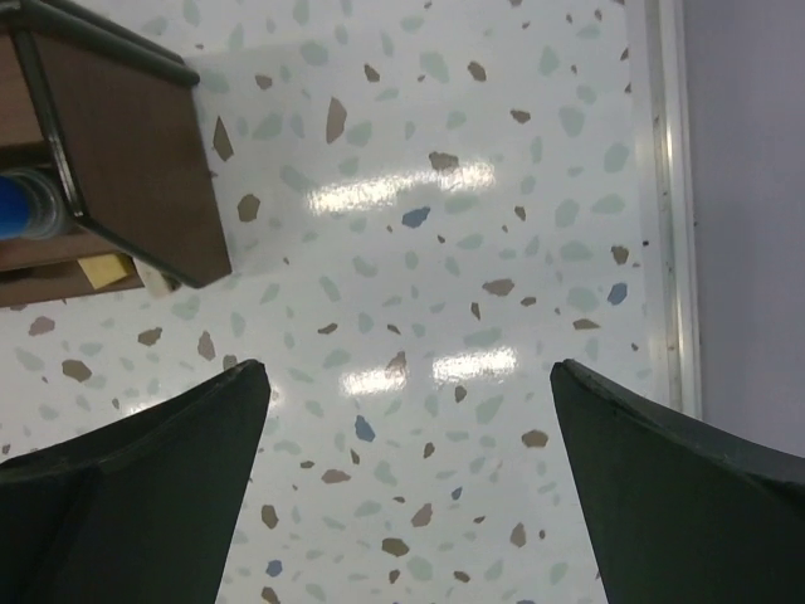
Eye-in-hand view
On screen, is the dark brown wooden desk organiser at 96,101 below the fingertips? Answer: no
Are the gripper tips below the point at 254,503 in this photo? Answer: no
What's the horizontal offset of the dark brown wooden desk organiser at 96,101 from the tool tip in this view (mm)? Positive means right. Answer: -135
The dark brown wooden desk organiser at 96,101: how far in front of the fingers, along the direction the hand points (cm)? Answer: 12.2
